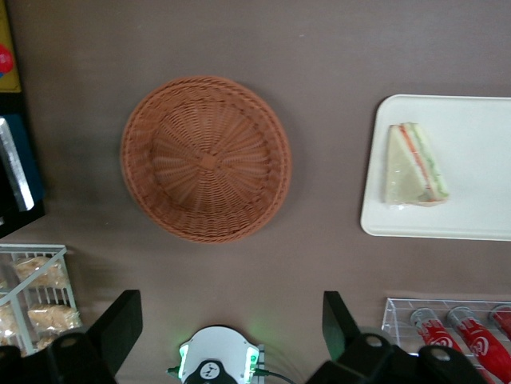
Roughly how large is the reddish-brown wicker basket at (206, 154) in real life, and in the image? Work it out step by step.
Actual size ≈ 29.2 cm
Edges: (121, 160), (291, 160)
Apparent size = 291 − 121 = 170 px
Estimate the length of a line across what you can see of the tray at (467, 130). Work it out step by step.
Actual size ≈ 26.8 cm
Edges: (435, 237), (440, 96)
Apparent size = √((440 − 435)² + (237 − 96)²) = 141 px
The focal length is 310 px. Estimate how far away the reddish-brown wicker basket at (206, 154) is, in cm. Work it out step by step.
Distance = focal length × actual size / apparent size = 310 × 29.2 / 170 = 53.2 cm
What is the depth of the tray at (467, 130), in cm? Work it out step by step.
Distance = focal length × actual size / apparent size = 310 × 26.8 / 141 = 58.9 cm
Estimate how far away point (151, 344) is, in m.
0.751
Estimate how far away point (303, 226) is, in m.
0.622
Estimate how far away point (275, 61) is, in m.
0.518
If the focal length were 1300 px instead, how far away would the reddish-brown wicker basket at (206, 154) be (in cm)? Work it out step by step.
Distance = focal length × actual size / apparent size = 1300 × 29.2 / 170 = 223.3 cm
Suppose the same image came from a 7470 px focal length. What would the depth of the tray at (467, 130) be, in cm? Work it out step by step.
Distance = focal length × actual size / apparent size = 7470 × 26.8 / 141 = 1419.8 cm
